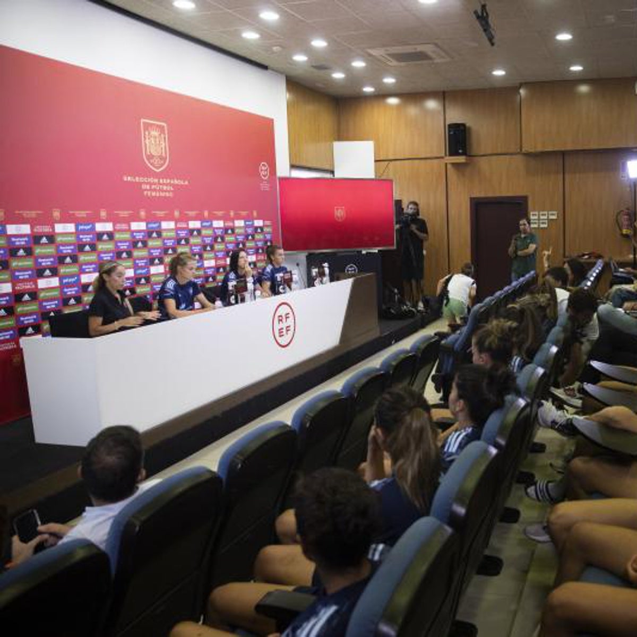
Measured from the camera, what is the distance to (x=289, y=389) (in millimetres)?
6445

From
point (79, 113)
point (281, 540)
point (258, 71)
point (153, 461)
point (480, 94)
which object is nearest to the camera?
point (281, 540)

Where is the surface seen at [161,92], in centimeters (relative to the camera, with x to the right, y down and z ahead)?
(-169, -243, 779)

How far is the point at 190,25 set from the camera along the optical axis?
7.79m

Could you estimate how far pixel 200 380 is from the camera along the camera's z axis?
5469 mm

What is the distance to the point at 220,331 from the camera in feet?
18.6

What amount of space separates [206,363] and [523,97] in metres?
8.95

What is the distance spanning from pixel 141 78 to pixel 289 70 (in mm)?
3298

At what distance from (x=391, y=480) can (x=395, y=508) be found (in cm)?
10

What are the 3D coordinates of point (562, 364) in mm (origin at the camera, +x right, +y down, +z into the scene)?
(1796, 338, 5332)

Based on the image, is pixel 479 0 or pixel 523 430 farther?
pixel 479 0

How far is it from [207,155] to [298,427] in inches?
247

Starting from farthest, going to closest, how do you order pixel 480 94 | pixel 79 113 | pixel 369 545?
pixel 480 94
pixel 79 113
pixel 369 545

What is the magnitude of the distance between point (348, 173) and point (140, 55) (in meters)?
5.45

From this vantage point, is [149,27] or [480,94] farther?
[480,94]

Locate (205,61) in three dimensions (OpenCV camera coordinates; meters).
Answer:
(-1.35, -3.08, 8.68)

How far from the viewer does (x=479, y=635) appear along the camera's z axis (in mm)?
2648

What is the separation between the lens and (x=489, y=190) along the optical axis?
12.9m

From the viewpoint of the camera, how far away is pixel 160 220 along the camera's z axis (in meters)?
7.70

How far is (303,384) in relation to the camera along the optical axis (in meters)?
6.71

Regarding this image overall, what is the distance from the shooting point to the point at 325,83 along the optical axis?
1140cm

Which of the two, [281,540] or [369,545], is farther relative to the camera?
[281,540]

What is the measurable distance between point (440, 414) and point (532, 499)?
0.72m
